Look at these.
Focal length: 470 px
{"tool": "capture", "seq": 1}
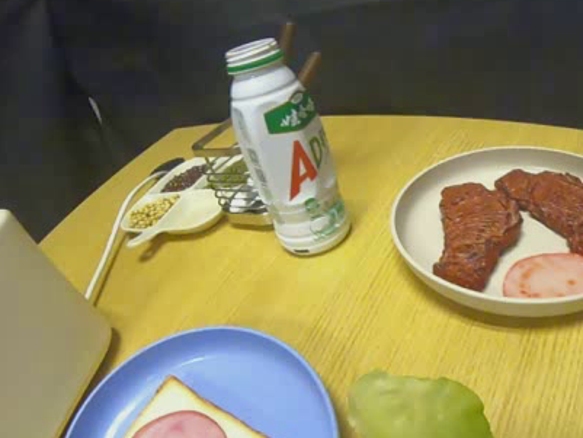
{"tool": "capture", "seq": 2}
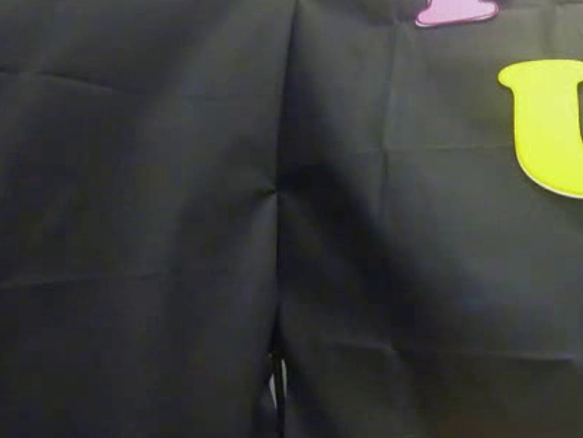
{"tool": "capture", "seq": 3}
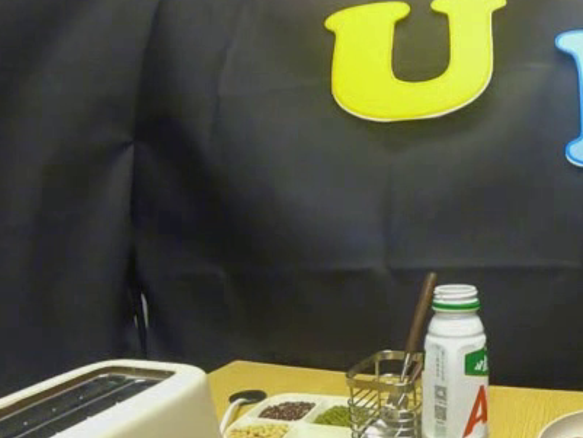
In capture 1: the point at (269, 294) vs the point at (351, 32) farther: The point at (351, 32).
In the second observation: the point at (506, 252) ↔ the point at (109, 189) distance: 63.0 cm.
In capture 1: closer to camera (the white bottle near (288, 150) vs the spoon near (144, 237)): The white bottle.
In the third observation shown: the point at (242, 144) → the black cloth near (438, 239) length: 41.7 cm.
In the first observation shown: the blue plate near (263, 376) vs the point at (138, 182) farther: The point at (138, 182).
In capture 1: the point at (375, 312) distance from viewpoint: 32.3 cm.
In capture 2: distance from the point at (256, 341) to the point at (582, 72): 79.3 cm.
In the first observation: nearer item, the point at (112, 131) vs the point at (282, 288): The point at (282, 288).
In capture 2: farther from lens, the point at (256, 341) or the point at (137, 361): The point at (256, 341).
